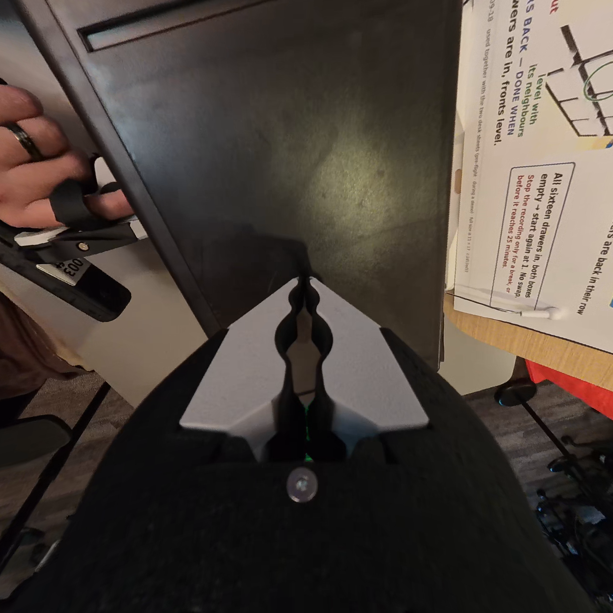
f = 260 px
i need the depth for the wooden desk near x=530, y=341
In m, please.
0.246 m

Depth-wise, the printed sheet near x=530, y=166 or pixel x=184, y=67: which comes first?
pixel x=184, y=67

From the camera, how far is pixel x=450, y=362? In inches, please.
20.7 in

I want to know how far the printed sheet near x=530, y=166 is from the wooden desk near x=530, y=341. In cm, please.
15.9 cm

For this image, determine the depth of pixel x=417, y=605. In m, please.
0.037 m

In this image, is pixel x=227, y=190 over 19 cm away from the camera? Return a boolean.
false

